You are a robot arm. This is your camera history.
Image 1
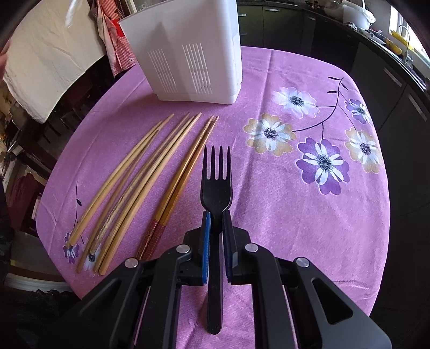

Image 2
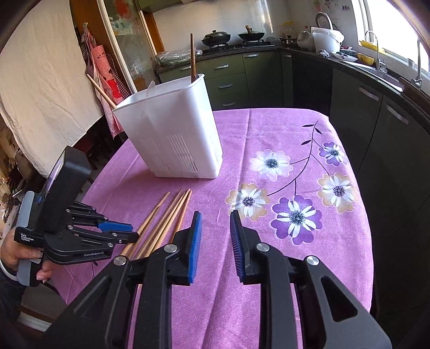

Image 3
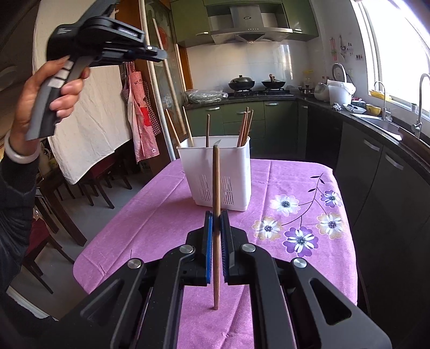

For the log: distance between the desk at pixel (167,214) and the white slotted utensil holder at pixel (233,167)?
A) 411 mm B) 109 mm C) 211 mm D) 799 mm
C) 211 mm

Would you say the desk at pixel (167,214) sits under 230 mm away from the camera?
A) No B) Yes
A) No

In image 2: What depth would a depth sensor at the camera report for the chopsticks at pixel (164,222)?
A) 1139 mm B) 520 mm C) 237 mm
C) 237 mm

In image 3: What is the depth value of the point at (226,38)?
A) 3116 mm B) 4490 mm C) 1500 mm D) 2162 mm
C) 1500 mm

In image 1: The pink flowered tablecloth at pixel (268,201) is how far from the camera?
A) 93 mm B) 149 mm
B) 149 mm

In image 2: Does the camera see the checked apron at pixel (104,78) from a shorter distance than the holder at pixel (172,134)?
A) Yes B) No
B) No

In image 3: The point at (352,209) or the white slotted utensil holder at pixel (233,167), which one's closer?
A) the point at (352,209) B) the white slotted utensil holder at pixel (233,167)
B) the white slotted utensil holder at pixel (233,167)

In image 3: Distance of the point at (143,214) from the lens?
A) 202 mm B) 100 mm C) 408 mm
C) 408 mm

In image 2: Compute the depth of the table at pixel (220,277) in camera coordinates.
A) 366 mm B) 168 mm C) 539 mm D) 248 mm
B) 168 mm

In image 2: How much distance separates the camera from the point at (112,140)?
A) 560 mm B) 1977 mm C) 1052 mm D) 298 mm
B) 1977 mm

